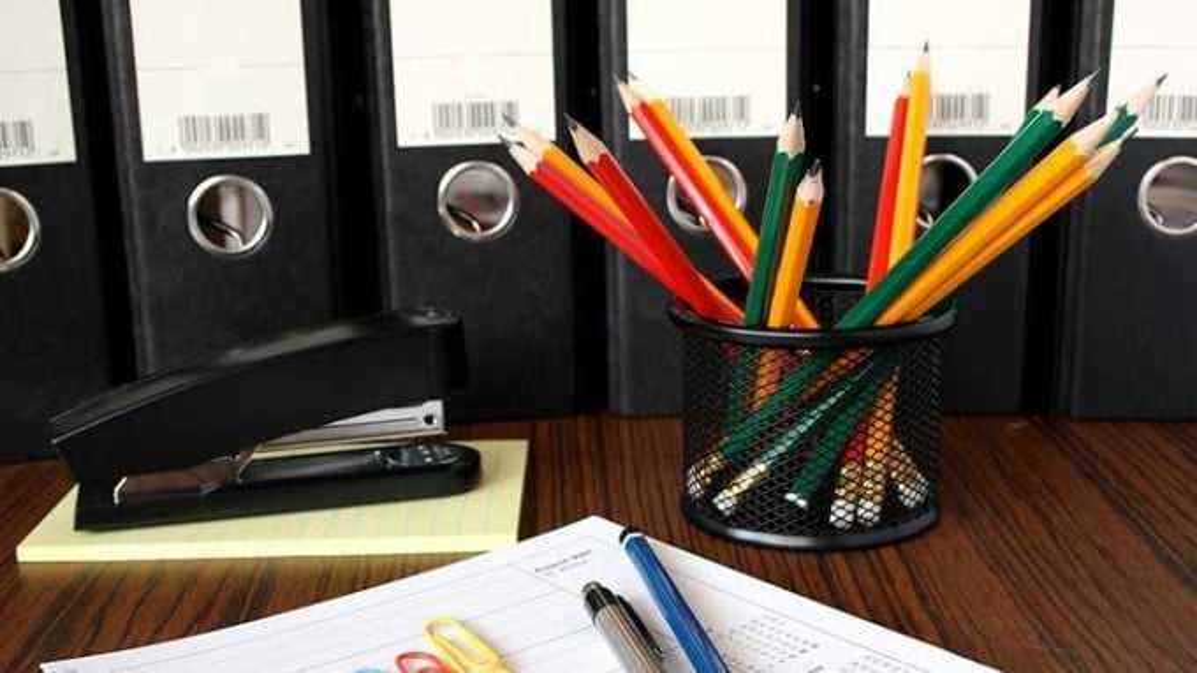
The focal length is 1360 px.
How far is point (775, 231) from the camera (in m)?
0.530
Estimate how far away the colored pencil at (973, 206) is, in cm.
52.0
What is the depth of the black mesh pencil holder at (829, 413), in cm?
54.6
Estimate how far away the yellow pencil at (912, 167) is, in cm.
57.3
